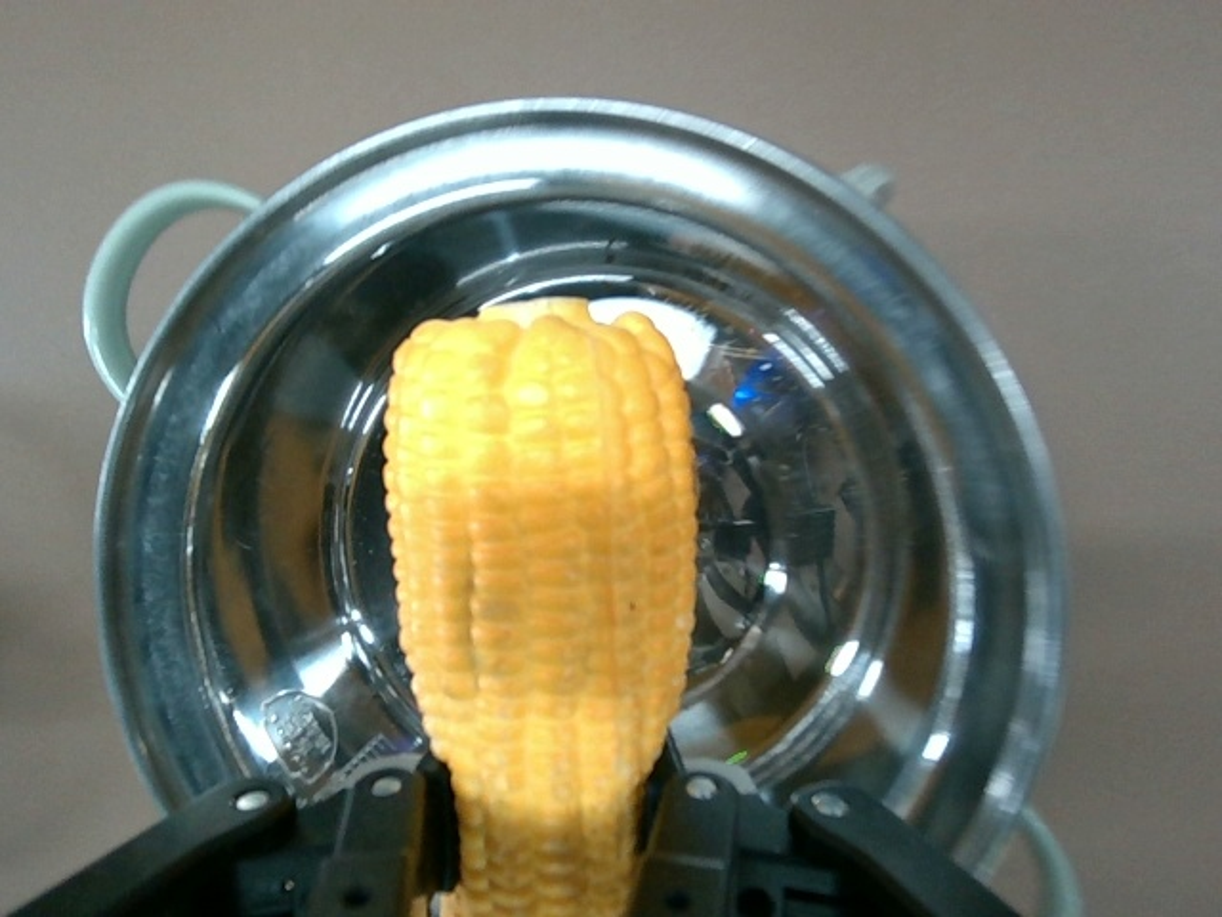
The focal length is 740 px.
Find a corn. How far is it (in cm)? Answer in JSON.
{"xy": [541, 467], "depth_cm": 10.0}
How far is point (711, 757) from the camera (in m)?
0.24
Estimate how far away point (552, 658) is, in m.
0.11
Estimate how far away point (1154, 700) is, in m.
0.28
